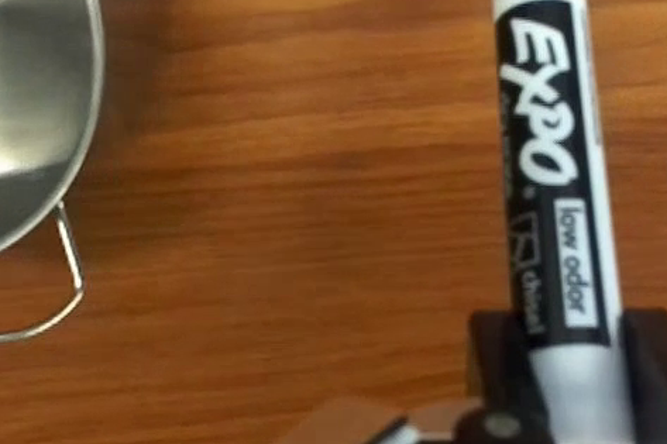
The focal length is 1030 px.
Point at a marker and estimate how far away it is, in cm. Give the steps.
Position in the image: (559, 216)
Opposite edges: (504, 152), (600, 141)
Size in pixels = √((600 − 504)² + (152 − 141)²) = 97 px
Real size ≈ 1.6 cm
Distance = focal length × real size ÷ size in pixels = 1030 × 1.6 ÷ 97 = 17.0 cm
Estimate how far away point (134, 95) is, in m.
0.25
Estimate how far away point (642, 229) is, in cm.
28.1
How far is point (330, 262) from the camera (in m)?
0.29
